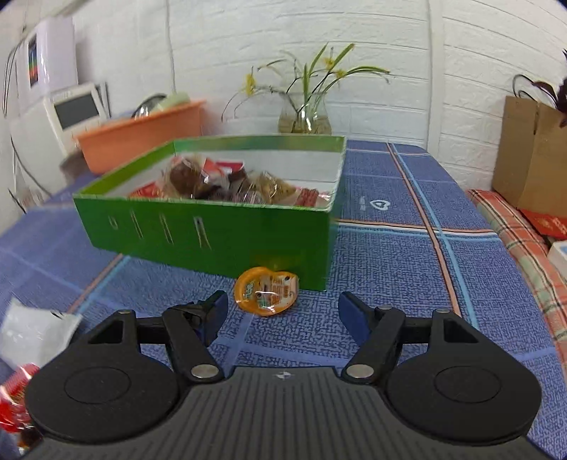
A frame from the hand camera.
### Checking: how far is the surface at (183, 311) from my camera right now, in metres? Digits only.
0.090

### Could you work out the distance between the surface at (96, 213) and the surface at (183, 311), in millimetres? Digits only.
207

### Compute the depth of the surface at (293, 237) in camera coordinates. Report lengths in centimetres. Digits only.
17.1

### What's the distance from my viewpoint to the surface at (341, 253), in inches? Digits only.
9.1

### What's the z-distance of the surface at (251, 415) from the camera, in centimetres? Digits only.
4.3

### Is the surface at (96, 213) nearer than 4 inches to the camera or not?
No.

